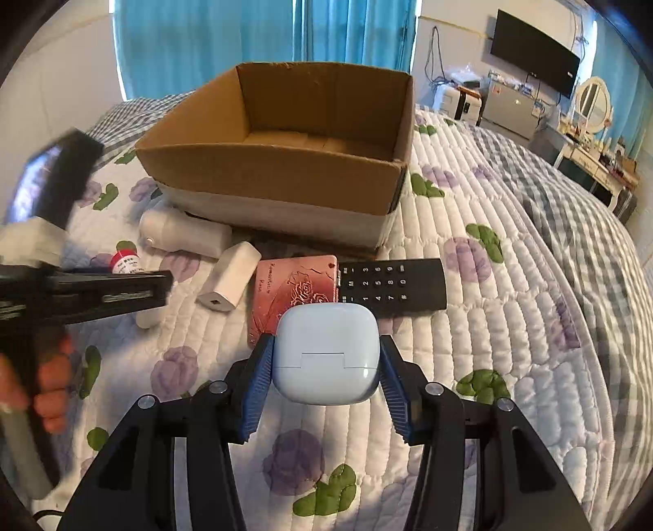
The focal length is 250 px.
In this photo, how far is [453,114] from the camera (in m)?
1.201

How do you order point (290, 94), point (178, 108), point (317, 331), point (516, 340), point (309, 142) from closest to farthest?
point (317, 331)
point (516, 340)
point (178, 108)
point (290, 94)
point (309, 142)

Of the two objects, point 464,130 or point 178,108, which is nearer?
point 178,108

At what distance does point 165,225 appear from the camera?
196mm

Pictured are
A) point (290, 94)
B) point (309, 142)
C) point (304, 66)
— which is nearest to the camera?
point (304, 66)

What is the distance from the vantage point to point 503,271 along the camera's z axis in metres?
0.168

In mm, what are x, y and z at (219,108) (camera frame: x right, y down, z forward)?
(-126, -196, 231)

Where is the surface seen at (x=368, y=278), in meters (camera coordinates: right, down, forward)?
(0.031, 0.003, 0.184)

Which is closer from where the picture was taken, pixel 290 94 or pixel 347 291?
pixel 347 291

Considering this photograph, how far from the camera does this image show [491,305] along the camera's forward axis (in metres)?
0.157

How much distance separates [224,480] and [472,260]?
0.214m

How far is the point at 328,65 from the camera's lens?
211 millimetres

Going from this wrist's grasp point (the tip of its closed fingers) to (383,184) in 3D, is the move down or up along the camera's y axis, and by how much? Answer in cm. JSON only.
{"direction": "up", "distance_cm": 8.7}

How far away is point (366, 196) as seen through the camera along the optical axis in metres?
0.145

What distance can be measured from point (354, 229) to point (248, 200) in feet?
0.263

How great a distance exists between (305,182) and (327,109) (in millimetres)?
192

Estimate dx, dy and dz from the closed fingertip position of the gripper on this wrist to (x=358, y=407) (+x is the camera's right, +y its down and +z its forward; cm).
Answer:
(2.0, 5.0, 1.9)

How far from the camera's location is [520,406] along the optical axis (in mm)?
102

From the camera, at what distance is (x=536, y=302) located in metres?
0.138

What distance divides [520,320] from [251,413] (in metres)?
0.176

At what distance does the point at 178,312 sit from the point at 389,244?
0.637 ft

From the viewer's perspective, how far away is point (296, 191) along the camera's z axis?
0.155m

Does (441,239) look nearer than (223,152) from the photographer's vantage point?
No

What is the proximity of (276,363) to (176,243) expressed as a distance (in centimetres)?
17.0

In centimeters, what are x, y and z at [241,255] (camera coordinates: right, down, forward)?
(-6.6, -1.5, 18.9)

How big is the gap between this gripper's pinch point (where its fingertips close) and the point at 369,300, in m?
0.058

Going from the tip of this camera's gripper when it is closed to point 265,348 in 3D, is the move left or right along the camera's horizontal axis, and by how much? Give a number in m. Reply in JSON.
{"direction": "left", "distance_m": 0.026}
